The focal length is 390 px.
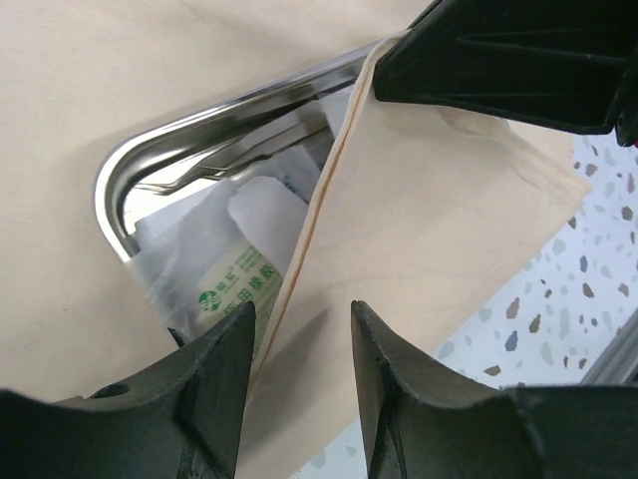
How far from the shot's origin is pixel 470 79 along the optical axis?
13.4cm

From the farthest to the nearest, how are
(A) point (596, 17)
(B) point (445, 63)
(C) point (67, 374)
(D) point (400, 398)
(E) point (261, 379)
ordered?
(C) point (67, 374) > (E) point (261, 379) > (B) point (445, 63) > (A) point (596, 17) > (D) point (400, 398)

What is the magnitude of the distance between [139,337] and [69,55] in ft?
0.463

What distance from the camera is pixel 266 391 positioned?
0.160 m

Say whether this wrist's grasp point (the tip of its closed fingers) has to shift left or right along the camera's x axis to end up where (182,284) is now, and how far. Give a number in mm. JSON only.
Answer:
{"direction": "left", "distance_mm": 49}

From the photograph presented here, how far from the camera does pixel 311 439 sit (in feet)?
0.589

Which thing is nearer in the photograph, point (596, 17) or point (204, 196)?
point (596, 17)

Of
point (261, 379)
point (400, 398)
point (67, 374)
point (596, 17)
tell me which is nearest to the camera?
point (400, 398)

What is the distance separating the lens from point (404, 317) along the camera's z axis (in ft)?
0.680

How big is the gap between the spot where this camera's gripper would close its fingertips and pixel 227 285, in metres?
0.035

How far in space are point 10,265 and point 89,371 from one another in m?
0.059

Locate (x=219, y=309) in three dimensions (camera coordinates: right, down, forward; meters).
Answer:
(-0.043, 0.027, 0.156)

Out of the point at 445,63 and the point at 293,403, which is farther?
the point at 293,403

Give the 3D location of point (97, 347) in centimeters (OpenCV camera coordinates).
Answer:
(-10.9, 5.0, 18.4)

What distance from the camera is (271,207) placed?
0.620 feet

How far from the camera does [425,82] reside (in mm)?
141

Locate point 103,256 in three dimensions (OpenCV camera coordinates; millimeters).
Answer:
(-108, 7, 187)

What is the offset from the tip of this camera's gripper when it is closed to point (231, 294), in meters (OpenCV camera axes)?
(-0.030, -0.003, 0.012)

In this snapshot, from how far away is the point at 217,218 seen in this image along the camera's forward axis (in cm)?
17.5

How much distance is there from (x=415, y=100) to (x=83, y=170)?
0.156 m

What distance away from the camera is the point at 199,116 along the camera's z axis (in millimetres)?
183

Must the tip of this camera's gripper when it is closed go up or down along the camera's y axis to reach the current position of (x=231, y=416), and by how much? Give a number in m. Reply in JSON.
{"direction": "down", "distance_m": 0.022}

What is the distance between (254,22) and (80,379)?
8.37 inches

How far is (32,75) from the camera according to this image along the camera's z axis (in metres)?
0.178

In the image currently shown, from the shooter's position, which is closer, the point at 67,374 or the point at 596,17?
the point at 596,17

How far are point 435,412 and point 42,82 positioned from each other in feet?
0.721

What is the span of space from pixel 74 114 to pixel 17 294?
0.287 ft
